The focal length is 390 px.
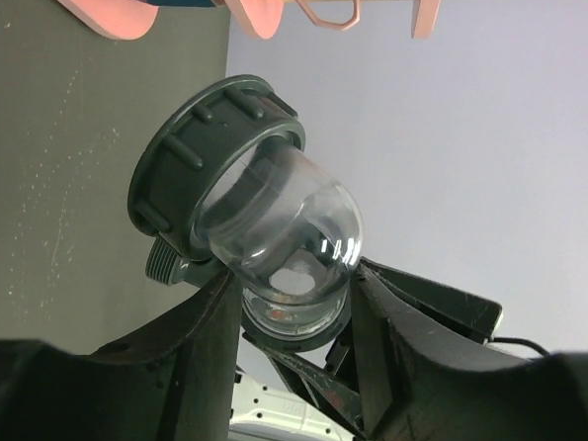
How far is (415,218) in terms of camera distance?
2.524 feet

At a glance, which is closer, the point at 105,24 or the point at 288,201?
the point at 288,201

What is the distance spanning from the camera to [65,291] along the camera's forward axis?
1.399 feet

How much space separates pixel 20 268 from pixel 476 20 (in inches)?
33.41

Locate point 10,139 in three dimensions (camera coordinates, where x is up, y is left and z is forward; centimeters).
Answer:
(7.3, 25.6, 34.6)

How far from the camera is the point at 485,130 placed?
74.5cm

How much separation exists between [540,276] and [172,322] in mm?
810

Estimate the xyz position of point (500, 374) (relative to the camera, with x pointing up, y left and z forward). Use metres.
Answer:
(-0.017, -0.023, 0.043)

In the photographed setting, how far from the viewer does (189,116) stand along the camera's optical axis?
0.139m

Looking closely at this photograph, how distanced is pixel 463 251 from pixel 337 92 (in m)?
0.409

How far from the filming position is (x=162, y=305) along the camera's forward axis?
2.085ft

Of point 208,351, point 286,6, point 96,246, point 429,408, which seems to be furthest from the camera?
point 286,6

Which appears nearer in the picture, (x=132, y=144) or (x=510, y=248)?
(x=132, y=144)

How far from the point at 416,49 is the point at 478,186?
0.298m

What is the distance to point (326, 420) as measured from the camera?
1.776 ft

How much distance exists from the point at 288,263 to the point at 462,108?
0.742m

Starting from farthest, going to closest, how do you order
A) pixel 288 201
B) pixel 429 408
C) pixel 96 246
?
pixel 96 246, pixel 288 201, pixel 429 408

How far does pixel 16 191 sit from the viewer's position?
35.7 cm

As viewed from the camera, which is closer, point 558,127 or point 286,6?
point 558,127

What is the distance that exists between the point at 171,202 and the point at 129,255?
17.58 inches

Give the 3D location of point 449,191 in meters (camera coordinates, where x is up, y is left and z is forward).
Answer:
(0.057, -0.305, 0.757)

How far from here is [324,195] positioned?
0.450 ft

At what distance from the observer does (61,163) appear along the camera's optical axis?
1.331ft
